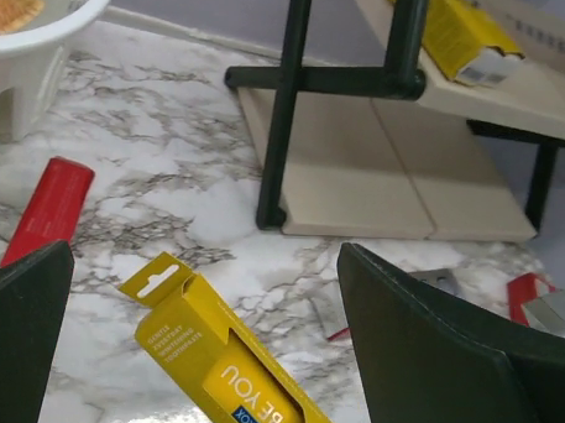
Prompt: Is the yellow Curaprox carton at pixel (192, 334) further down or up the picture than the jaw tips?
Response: down

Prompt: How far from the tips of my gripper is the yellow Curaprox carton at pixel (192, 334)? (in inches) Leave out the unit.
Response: 4.3

